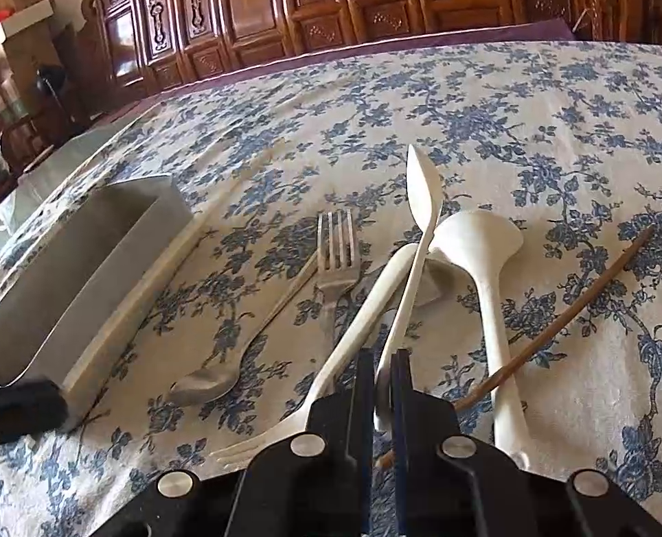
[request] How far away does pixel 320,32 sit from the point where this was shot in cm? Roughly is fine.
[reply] Approximately 121 centimetres
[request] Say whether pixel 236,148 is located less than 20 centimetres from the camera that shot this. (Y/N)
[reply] N
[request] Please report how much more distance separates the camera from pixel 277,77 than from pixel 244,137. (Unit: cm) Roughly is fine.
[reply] Approximately 18 centimetres
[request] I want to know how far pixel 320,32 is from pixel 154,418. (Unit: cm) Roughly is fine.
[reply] Approximately 131 centimetres
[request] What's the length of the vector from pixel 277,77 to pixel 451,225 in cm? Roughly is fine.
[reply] Approximately 54 centimetres
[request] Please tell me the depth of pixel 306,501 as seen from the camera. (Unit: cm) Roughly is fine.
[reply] Approximately 7 centimetres
